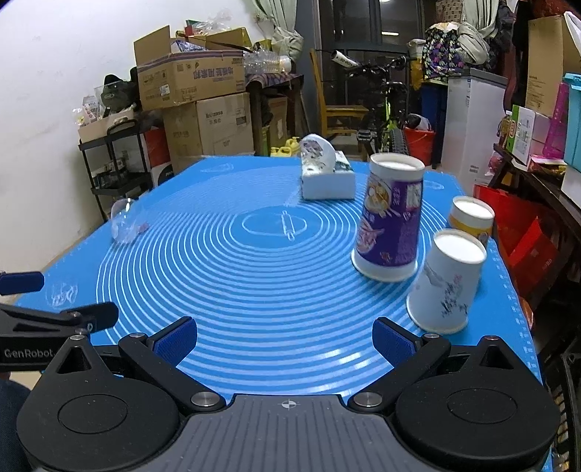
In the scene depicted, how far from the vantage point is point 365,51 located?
8.053 ft

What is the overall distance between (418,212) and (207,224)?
299 mm

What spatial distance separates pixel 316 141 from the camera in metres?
0.466

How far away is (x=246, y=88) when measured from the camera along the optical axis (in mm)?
1259

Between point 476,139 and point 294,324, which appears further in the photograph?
point 476,139

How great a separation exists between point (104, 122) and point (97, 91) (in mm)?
236

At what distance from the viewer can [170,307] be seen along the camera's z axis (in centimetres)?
26.4

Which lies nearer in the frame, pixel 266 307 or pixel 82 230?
pixel 266 307

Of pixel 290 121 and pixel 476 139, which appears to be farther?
pixel 290 121

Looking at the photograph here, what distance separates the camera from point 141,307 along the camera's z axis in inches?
10.40

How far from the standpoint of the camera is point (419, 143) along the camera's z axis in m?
1.877

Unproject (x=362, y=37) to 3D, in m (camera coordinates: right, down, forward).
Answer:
(0.786, -2.226, 2.406)

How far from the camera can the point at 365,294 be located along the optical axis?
0.268m

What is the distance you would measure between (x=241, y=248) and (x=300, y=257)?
79mm

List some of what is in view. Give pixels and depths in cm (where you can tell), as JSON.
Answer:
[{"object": "clear plastic cup", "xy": [124, 222]}, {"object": "tissue box", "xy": [326, 174], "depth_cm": 43.6}, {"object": "cluttered shelf", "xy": [540, 162]}, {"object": "white printed cup", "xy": [448, 280], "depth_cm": 19.4}, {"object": "tall purple cup", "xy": [390, 218], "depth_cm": 25.2}, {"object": "yellow-banded cup", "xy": [470, 222], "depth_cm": 23.6}]

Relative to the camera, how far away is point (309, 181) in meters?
0.444

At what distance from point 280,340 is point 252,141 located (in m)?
1.356

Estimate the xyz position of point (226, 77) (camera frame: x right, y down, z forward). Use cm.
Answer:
(-29.3, -74.0, 110.0)
